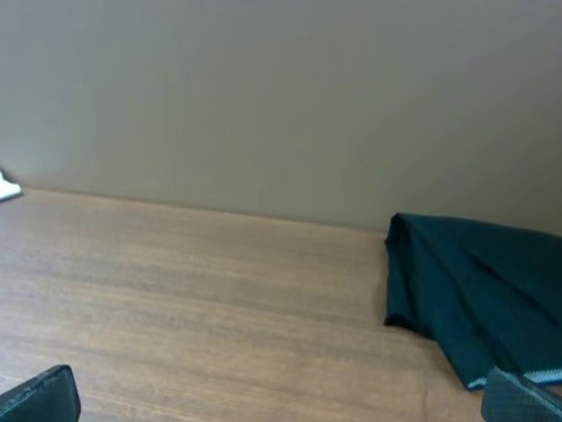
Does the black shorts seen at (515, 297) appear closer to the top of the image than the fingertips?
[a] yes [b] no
a
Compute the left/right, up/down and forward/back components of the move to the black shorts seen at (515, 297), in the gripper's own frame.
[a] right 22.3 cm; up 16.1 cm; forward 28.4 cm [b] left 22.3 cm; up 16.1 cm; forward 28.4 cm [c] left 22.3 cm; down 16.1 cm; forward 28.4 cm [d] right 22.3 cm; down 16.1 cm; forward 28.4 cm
d
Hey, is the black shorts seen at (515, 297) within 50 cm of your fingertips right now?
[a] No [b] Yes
b
